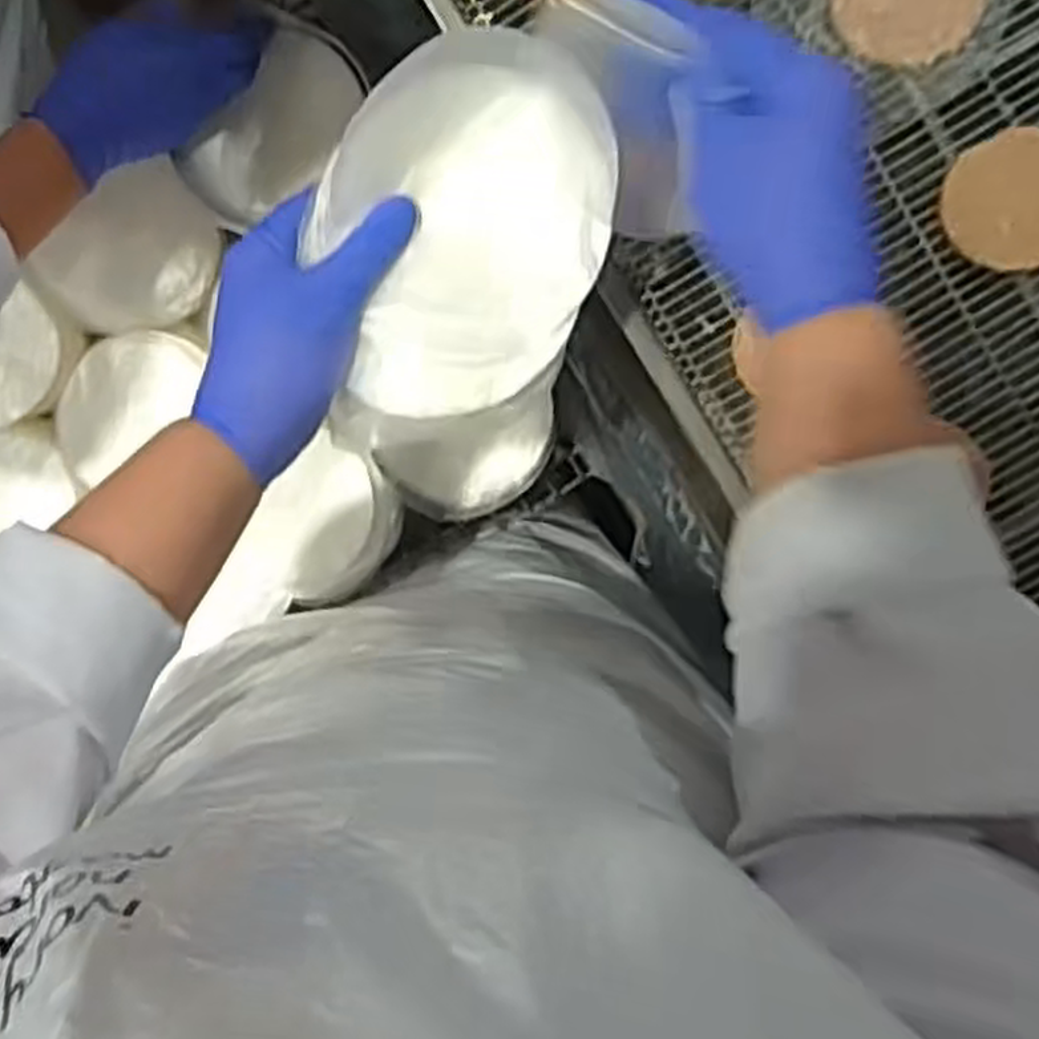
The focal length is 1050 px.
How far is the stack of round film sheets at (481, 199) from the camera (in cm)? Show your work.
Edge pixels: (459, 29), (459, 415)
Real span ≈ 16.6 cm
Span in the image = 415 - 29 = 386 px
Distance = focal length × real span / span in the image = 1050 × 16.6 / 386 = 45.2 cm
